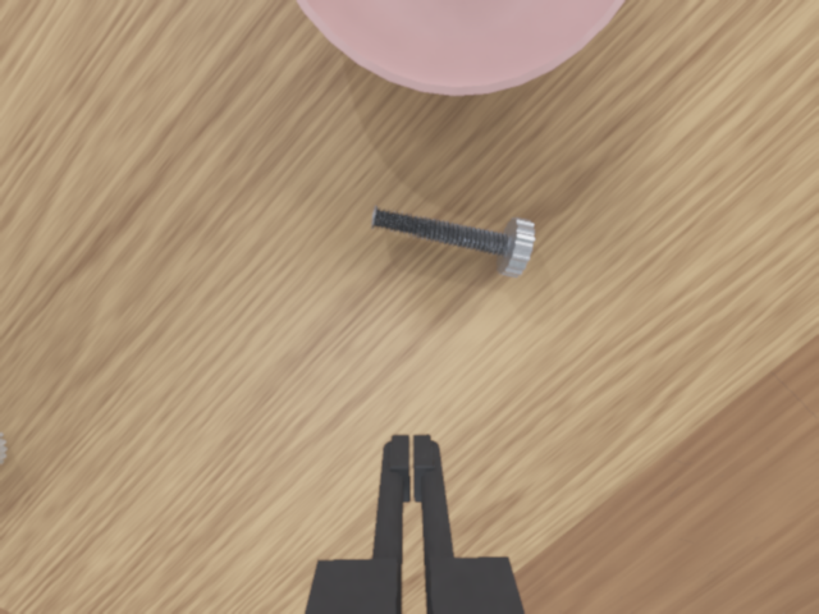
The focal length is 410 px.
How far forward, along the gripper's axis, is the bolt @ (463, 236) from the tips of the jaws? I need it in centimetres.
7.1 cm
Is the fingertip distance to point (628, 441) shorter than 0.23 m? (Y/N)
Y
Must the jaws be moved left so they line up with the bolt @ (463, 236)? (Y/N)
N
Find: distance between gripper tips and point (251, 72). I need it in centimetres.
18.3 cm
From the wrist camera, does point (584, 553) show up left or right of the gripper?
Right
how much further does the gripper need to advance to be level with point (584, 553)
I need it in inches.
3.8 in
